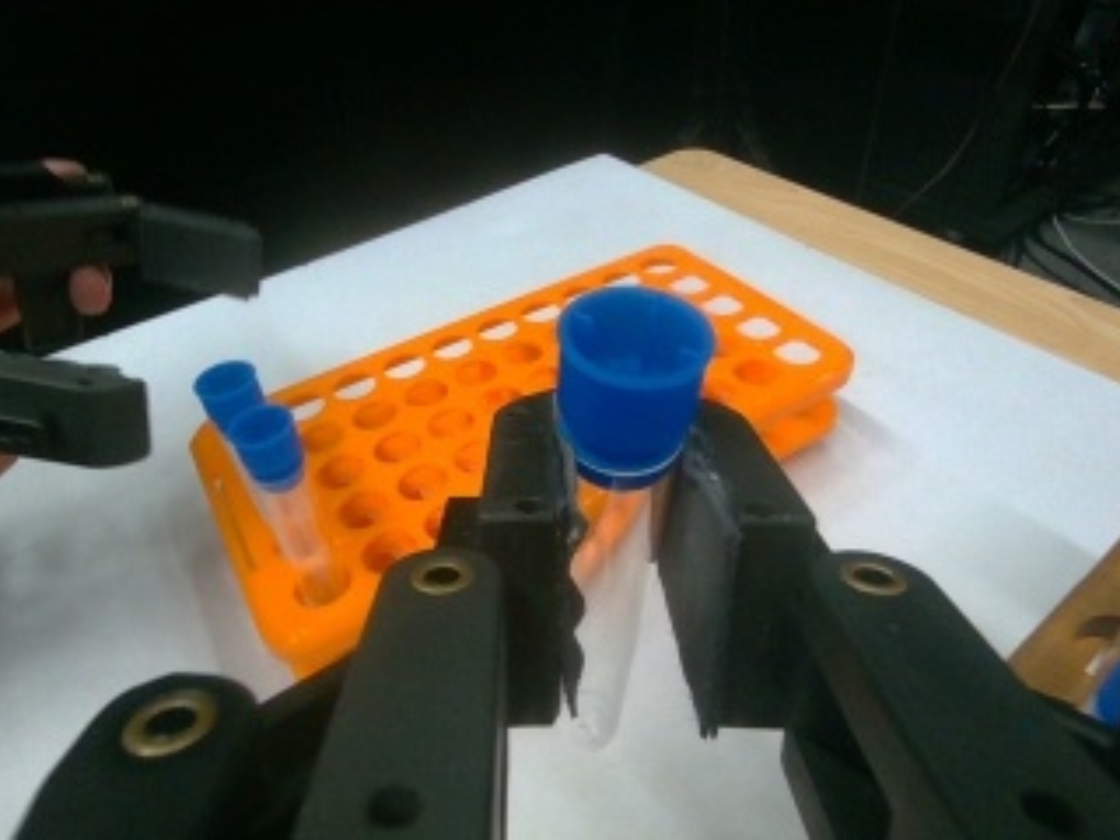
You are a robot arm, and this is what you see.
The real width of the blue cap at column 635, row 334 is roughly 1.3 cm.
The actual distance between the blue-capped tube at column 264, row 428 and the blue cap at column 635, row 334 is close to 14.1 cm.
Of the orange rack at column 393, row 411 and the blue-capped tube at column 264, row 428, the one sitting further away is the orange rack.
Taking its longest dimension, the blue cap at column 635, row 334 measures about 2.1 cm.
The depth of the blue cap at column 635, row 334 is 7.6 cm.
